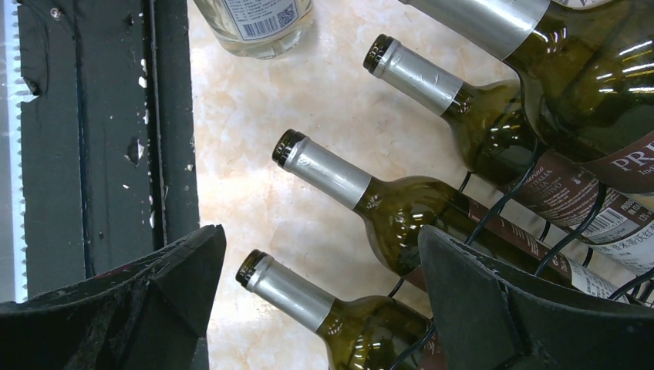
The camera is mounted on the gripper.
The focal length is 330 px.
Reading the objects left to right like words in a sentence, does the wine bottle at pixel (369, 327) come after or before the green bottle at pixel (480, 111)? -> before
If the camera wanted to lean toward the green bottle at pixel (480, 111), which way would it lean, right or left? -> right
